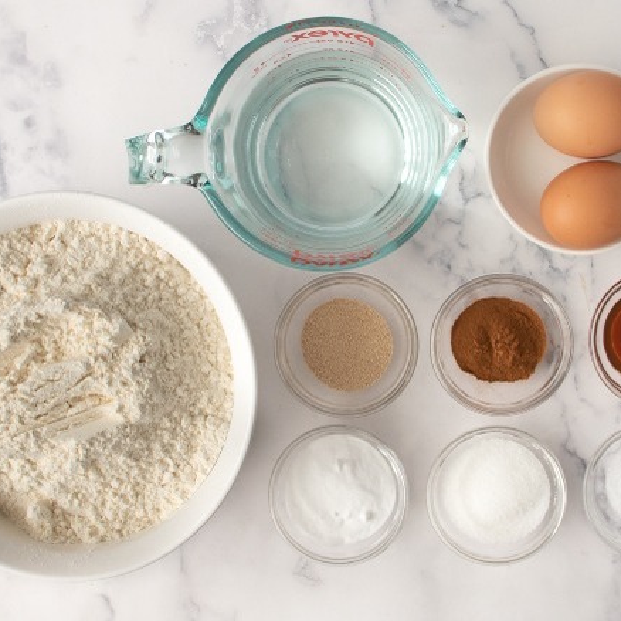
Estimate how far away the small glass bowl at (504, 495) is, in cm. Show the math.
Edges: (427, 494), (567, 495)
Actual size ≈ 7.8 cm
Size in the image = √((567 - 427)² + (495 - 494)²) = 140 px
Focal length ≈ 1230 px
Depth = focal length × actual size / size in the image = 1230 × 7.8 / 140 = 68.5 cm
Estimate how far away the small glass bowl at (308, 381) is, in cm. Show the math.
Edges: (273, 343), (418, 343)
Actual size ≈ 8.1 cm
Size in the image = 418 - 273 = 145 px
Depth = focal length × actual size / size in the image = 1230 × 8.1 / 145 = 68.7 cm
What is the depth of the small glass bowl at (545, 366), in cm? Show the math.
Edges: (429, 344), (573, 344)
Actual size ≈ 8.1 cm
Size in the image = 573 - 429 = 144 px
Depth = focal length × actual size / size in the image = 1230 × 8.1 / 144 = 69.2 cm
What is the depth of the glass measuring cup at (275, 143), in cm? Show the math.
Edges: (129, 179), (467, 126)
Actual size ≈ 18.5 cm
Size in the image = √((467 - 129)² + (179 - 126)²) = 342 px
Depth = focal length × actual size / size in the image = 1230 × 18.5 / 342 = 66.5 cm
